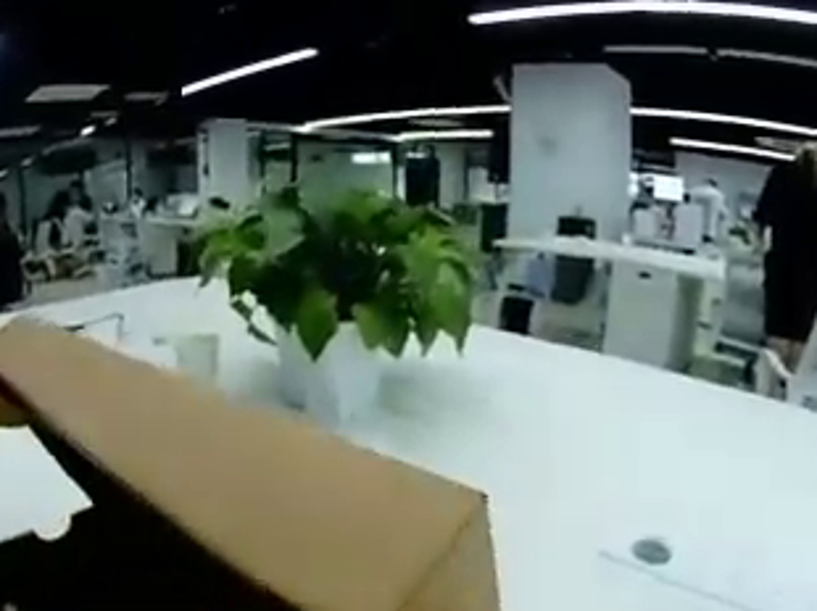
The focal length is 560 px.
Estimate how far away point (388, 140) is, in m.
5.756
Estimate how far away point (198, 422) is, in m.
0.158
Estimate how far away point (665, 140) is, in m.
5.280
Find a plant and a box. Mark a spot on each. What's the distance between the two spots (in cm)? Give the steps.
Plant: pixel (375, 262), depth ~ 64.6 cm
Box: pixel (322, 559), depth ~ 10.7 cm
Offset in the image plane ~ 17.5 cm
Depth offset = 64.6 - 10.7 = 53.9 cm
Total distance = sqrt(offset in the image plane**2 + depth offset**2) = sqrt(17.5**2 + 53.9**2) = 56.7 cm
